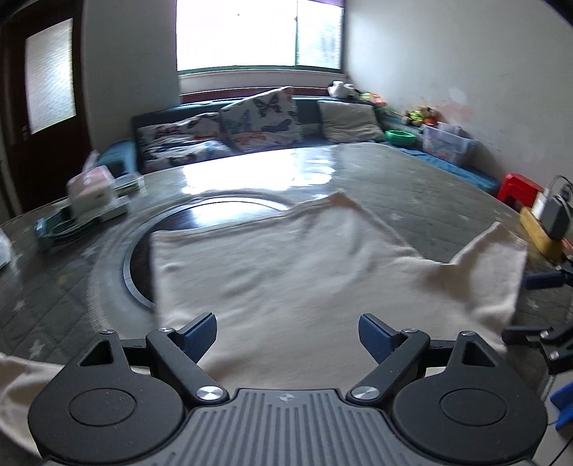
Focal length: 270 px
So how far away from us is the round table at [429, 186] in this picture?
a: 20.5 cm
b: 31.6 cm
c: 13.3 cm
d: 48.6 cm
d
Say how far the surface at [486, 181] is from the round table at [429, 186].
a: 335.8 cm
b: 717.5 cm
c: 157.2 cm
c
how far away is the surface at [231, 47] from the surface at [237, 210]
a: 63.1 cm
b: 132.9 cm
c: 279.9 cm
c
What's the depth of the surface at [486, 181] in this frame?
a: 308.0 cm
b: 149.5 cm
b
